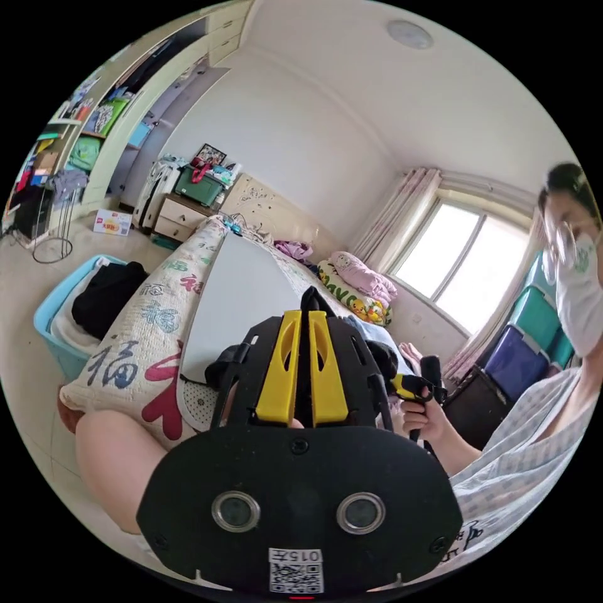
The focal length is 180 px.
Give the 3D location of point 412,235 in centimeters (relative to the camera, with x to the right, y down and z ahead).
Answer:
(140.1, -93.6, 195.6)

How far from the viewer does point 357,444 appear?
0.045m

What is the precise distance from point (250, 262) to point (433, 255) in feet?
6.827

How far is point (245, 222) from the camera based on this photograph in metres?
1.651

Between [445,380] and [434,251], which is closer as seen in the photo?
[445,380]

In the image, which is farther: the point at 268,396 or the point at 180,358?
the point at 180,358

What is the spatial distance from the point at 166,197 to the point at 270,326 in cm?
188.4

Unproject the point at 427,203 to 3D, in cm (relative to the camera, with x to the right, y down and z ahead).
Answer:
(156.9, -132.9, 171.1)

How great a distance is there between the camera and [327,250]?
2.401m

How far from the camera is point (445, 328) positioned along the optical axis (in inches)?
53.89

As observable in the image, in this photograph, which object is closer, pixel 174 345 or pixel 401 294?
pixel 174 345

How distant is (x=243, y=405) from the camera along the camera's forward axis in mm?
62

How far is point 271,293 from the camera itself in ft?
2.287

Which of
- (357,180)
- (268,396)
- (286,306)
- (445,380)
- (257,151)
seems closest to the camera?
(268,396)

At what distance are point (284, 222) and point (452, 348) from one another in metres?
2.288

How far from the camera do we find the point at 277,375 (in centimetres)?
7.6

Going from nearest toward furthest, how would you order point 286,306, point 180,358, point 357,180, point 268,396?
point 268,396, point 180,358, point 286,306, point 357,180

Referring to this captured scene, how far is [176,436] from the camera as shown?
0.154m

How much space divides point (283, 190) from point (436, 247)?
2003 mm

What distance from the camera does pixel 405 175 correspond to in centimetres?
199.8

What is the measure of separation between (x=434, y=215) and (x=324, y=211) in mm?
1517

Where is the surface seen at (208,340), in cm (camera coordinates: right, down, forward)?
(-18.9, 6.5, 31.0)

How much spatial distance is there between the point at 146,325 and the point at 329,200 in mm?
2467
